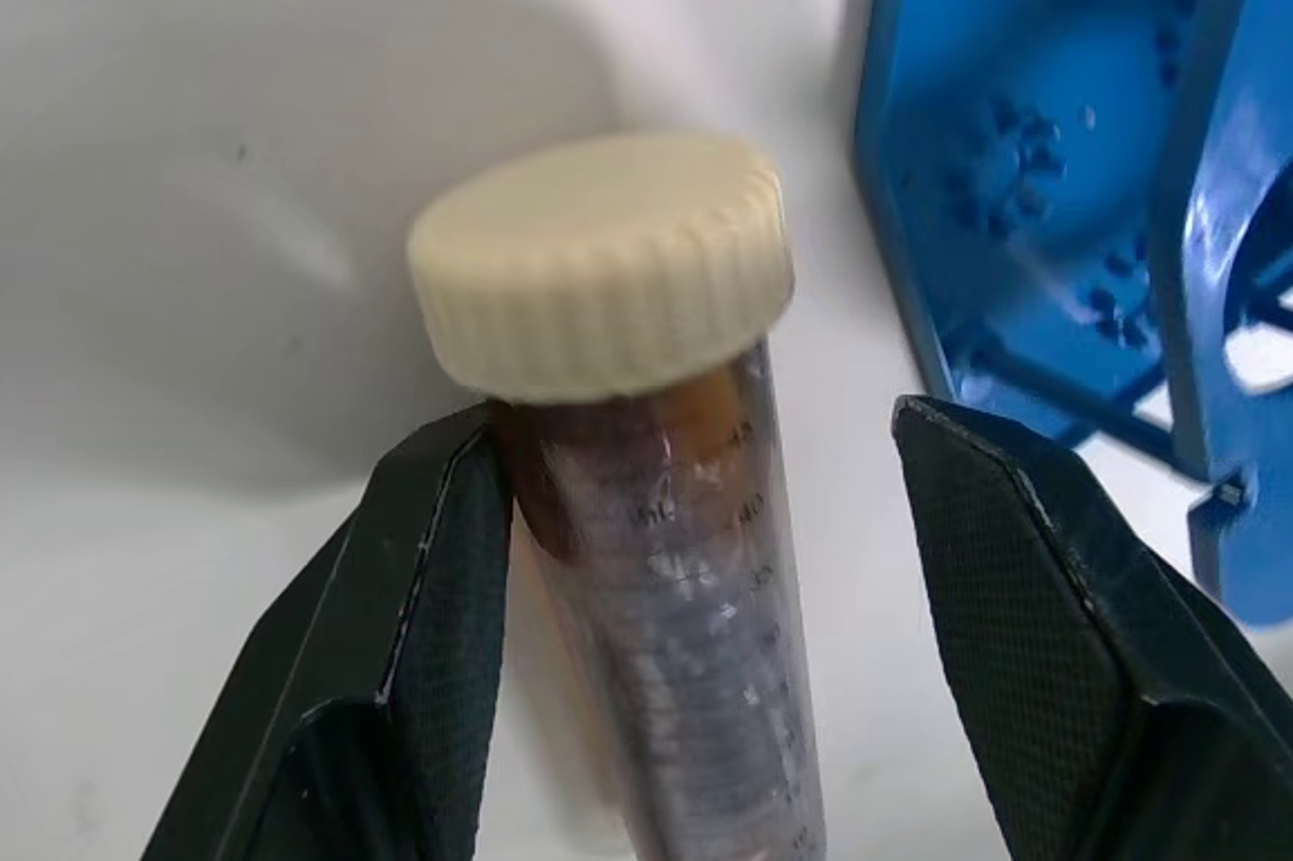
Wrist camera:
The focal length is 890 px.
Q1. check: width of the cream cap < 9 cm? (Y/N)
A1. Y

